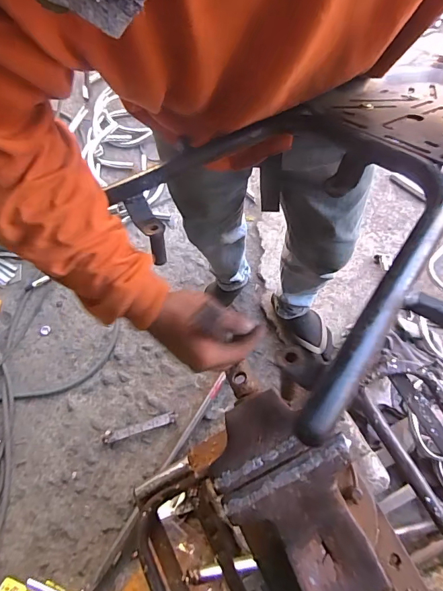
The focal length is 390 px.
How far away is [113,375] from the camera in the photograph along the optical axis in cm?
110.7

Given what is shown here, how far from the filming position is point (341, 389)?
24.5 centimetres

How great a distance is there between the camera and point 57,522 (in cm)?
97.5

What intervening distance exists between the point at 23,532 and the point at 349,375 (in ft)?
3.414

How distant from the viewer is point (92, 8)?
17.2cm

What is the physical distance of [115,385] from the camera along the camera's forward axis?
1103mm

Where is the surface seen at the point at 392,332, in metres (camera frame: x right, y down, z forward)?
(0.454, 0.095, 1.070)

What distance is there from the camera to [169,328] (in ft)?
1.260

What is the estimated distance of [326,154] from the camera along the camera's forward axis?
1.763ft

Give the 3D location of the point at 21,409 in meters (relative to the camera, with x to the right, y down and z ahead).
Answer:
(-0.532, 0.300, 1.059)

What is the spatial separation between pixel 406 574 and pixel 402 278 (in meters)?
0.441

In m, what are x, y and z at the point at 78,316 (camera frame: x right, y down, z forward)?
(-0.423, 0.059, 1.159)

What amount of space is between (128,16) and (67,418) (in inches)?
41.74

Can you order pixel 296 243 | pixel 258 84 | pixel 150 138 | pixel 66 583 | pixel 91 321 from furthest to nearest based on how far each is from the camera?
pixel 150 138, pixel 91 321, pixel 66 583, pixel 296 243, pixel 258 84

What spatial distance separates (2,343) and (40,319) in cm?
12.0

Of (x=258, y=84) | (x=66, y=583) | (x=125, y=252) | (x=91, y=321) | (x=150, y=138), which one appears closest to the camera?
(x=258, y=84)

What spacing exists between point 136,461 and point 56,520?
220 millimetres

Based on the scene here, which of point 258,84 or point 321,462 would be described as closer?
point 258,84

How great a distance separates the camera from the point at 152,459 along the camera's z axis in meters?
1.039

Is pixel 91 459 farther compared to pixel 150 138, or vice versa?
pixel 150 138

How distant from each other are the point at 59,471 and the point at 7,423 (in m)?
0.189

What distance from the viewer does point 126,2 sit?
17.6 centimetres
